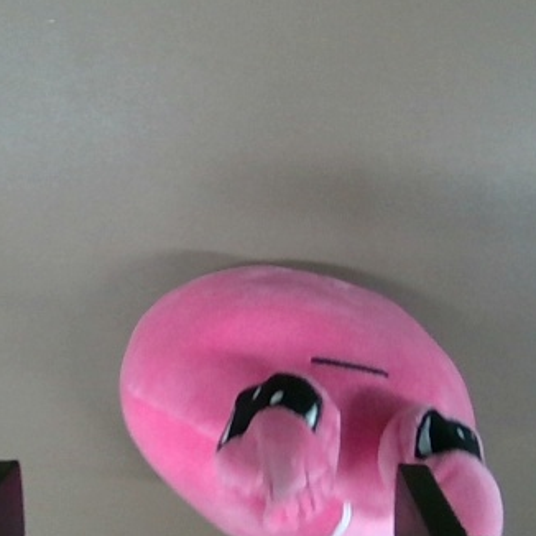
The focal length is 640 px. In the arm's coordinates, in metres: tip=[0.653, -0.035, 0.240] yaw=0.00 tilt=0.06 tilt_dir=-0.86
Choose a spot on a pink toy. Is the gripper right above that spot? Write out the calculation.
Pink toy: pixel (281, 388)
Going straight down, the gripper lands at: (214, 362)
Offset right in the image ≈ 0.027 m
Offset up in the image ≈ 0.002 m
Image right, in the arm's axes = (cos(yaw), sin(yaw)) = (cos(0.00), sin(0.00)) = (1.000, 0.000)
Image up, in the arm's axes = (-sin(yaw), cos(yaw)) = (0.000, 1.000)
Move = offset right × image right + offset up × image up = 0.027 × (1.000, 0.000) + 0.002 × (0.000, 1.000) = (0.027, 0.002) m
Goal = tip + move = (0.653, -0.035) + (0.027, 0.002) = (0.680, -0.033) m
Length of the move = √(0.027² + 0.002²) = 0.027 m
Lined up (within 0.02 m)? 0.027 ≥ 0.02, so no
